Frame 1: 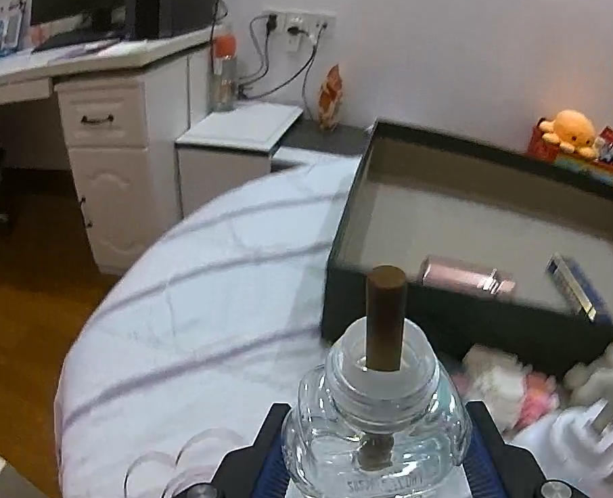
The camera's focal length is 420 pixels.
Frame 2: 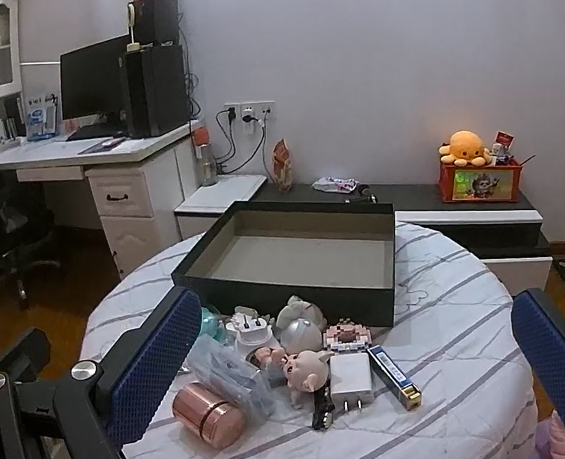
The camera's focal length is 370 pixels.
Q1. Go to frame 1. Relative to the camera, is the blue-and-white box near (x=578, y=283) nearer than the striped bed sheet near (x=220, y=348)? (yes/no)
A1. No

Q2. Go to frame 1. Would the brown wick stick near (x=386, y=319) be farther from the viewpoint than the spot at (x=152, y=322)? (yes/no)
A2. No

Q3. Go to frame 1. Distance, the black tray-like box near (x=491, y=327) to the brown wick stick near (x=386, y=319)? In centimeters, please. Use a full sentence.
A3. distance from the black tray-like box near (x=491, y=327) to the brown wick stick near (x=386, y=319) is roughly 14.2 cm

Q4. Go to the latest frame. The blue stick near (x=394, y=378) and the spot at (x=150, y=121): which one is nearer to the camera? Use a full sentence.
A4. Looking at the blue stick near (x=394, y=378) and the spot at (x=150, y=121), the camera sits closer to the blue stick near (x=394, y=378).

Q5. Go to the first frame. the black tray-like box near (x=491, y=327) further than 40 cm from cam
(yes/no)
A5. No

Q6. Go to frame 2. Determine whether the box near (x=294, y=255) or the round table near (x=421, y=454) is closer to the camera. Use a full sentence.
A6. Of the round table near (x=421, y=454) and the box near (x=294, y=255), the one nearer the lens is the round table.

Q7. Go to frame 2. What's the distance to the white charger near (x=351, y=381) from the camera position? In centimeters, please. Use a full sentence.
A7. From the lens, the white charger near (x=351, y=381) is about 32.8 cm away.

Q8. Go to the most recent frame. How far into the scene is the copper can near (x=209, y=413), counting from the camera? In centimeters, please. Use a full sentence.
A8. The picture puts the copper can near (x=209, y=413) at a depth of 29.1 cm.

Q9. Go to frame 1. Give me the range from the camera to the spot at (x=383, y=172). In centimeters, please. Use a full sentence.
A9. Measured from the camera, the spot at (x=383, y=172) is 39.9 cm away.

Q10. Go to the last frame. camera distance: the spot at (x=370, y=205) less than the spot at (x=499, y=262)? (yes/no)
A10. Yes

